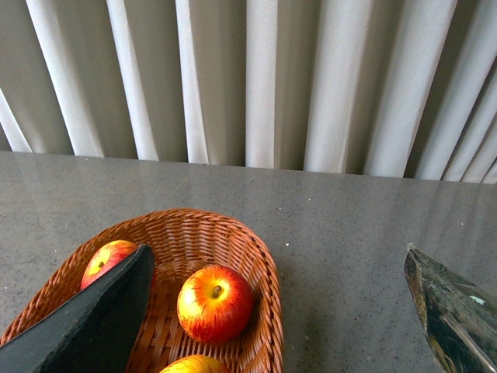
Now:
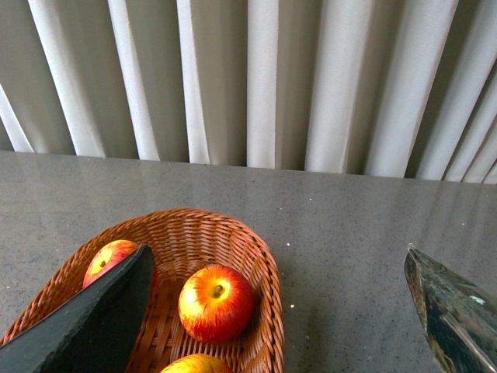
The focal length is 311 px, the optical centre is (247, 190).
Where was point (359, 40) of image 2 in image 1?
[358, 39]
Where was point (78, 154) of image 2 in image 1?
[77, 154]
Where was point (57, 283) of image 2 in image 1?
[54, 283]
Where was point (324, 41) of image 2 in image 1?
[324, 41]
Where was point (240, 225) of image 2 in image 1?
[239, 225]
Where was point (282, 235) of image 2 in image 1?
[281, 235]
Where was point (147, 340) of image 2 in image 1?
[146, 341]
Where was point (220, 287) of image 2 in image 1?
[219, 287]
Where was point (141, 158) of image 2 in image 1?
[140, 158]
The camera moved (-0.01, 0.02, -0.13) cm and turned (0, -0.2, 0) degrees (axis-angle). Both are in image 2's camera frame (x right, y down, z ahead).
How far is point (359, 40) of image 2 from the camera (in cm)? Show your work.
Match in image 1: (358, 39)
Lens distortion: small
Corrected for the turn = (358, 39) rotated by (0, 0.2, 0) degrees = (359, 39)
Shift in y = 39 − 40 = -1 px, too small to triangulate
Depth by eye ≈ 51.5 cm
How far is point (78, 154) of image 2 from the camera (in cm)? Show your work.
Match in image 1: (77, 154)
Lens distortion: small
Corrected for the turn = (77, 154) rotated by (0, 0.2, 0) degrees = (78, 154)
Shift in x = 78 − 78 = 0 px, too small to triangulate
Depth by eye ≈ 72.0 cm
